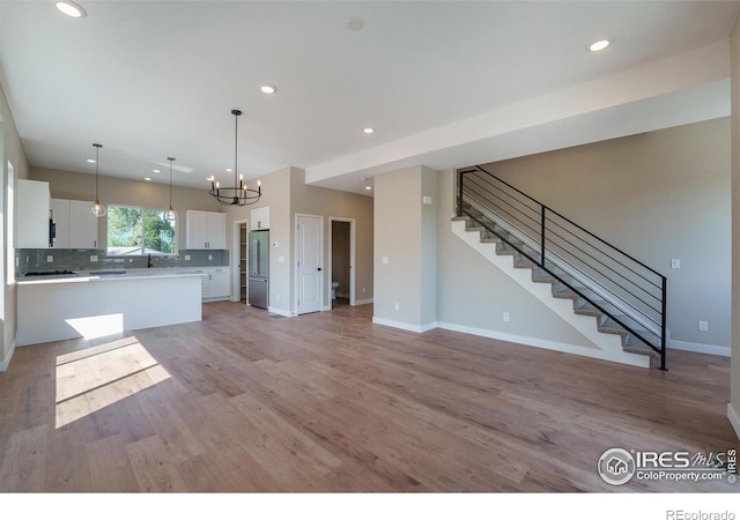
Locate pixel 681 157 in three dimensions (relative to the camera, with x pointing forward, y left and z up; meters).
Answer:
(4.32, -4.24, 1.39)

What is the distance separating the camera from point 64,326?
4.67 metres

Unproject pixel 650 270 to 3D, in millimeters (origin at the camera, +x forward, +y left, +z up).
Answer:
(4152, -3668, -144)

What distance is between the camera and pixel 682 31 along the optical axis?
2482mm

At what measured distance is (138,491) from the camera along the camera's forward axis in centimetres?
172

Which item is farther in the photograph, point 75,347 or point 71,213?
point 71,213

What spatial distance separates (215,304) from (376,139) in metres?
5.81

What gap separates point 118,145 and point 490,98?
5723 mm

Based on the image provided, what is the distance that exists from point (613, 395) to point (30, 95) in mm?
6835

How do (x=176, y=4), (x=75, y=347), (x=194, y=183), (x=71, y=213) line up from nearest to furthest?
(x=176, y=4)
(x=75, y=347)
(x=71, y=213)
(x=194, y=183)

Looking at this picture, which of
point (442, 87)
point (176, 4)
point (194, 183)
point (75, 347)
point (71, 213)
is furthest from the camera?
point (194, 183)

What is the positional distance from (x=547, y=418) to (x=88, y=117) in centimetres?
621

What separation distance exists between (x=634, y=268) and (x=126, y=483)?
20.1 ft

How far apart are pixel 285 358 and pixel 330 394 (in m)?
1.19

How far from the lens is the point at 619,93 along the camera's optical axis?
10.0 ft

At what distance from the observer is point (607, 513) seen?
1609 millimetres

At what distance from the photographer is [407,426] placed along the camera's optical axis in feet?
7.84

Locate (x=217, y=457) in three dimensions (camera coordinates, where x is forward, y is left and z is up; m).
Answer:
(2.02, 0.97, -1.25)

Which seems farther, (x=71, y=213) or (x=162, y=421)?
(x=71, y=213)

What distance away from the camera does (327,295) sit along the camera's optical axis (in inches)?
285

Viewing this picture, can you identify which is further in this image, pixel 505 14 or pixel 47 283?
pixel 47 283

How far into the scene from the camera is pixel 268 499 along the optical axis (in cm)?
167

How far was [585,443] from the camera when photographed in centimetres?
220
